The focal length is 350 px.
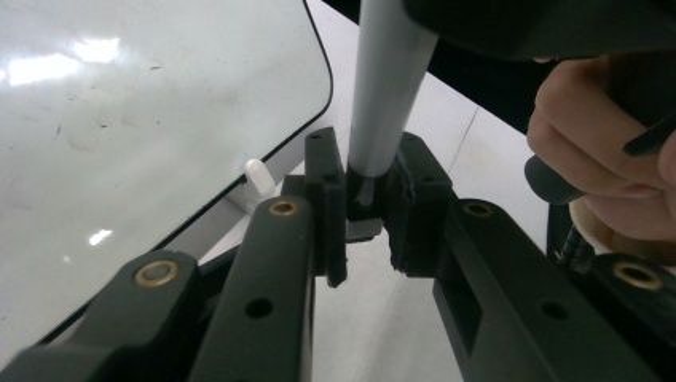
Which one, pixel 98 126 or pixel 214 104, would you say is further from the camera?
pixel 214 104

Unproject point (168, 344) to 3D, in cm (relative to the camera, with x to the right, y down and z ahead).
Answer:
(-2.6, 2.3, 5.2)

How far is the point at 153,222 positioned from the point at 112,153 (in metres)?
0.03

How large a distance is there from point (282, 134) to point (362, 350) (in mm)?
132

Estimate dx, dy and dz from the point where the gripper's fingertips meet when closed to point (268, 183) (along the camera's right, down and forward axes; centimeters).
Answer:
(-4.3, 0.1, 8.2)

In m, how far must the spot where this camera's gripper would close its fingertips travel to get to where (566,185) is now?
0.09

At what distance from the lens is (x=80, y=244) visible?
124mm

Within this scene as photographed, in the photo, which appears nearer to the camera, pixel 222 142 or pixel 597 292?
pixel 597 292

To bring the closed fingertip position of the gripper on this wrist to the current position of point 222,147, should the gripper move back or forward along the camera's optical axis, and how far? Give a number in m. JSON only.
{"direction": "forward", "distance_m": 0.068}

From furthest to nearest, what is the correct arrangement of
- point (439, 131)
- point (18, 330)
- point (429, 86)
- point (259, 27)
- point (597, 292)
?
1. point (429, 86)
2. point (439, 131)
3. point (259, 27)
4. point (18, 330)
5. point (597, 292)

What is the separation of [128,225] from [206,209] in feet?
0.12

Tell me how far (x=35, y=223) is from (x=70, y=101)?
0.04 metres

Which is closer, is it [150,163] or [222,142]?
[150,163]

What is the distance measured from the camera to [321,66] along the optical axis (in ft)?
0.82

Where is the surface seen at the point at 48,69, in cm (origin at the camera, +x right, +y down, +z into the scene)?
(-10.1, -4.3, 12.0)

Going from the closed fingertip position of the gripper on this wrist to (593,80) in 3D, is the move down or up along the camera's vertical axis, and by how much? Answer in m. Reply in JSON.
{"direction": "up", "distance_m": 0.031}

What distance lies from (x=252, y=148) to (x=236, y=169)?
17mm

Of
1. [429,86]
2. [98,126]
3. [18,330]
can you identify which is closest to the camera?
[18,330]

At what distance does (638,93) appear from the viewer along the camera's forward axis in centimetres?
10.5

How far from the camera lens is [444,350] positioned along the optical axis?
0.668 ft

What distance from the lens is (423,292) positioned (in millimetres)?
224

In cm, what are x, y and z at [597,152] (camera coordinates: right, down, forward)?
(8.4, -1.3, 11.1)

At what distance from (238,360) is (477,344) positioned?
44 millimetres

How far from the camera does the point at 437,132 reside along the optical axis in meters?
0.35

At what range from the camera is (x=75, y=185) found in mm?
124

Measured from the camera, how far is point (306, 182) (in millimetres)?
87

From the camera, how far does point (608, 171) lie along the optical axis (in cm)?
11.6
